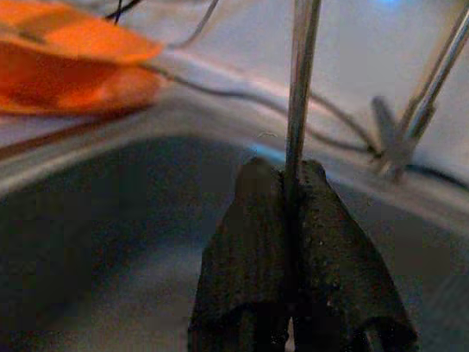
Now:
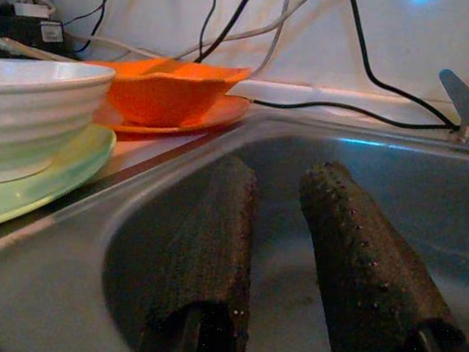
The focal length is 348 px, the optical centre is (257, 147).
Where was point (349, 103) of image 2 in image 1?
[279, 104]
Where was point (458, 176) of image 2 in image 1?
[366, 212]
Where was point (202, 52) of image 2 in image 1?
[121, 5]
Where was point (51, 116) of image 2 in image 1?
out of view
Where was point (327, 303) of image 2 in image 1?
on the gripper
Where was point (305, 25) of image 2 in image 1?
[246, 3]
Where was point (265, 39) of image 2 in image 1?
[199, 7]
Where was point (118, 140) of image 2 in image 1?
out of view
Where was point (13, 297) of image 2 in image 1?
out of view
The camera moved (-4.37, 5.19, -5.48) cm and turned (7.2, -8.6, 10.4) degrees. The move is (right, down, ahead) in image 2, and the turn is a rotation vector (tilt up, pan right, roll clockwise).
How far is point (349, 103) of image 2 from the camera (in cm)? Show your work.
Same point in image 1: (279, 104)
Lens distortion: small
Without the rotation = (279, 104) rotated by (-7.2, 8.6, -10.4) degrees = (327, 139)
Disparity in y = 139 - 103 = 36 px
Pixels from centre = 139 - 147 = -8 px
Depth = (focal length · move down - pixels from centre · move ahead) / disparity = (348 · 5.19 - (-8) · (-5.48)) / 36 = (1806.12 - 43.84) / 36 = 1762.28 / 36 = 49.0 cm
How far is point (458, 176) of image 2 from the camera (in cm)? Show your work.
Same point in image 1: (366, 212)
Lens distortion: small
Without the rotation = (366, 212) rotated by (-7.2, 8.6, -10.4) degrees = (446, 236)
Disparity in y = 236 - 176 = 60 px
Pixels from centre = 236 - 147 = 89 px
Depth = (focal length · move down - pixels from centre · move ahead) / disparity = (348 · 5.19 - 89 · (-5.48)) / 60 = (1806.12 - (-487.72)) / 60 = 2293.84 / 60 = 38.2 cm
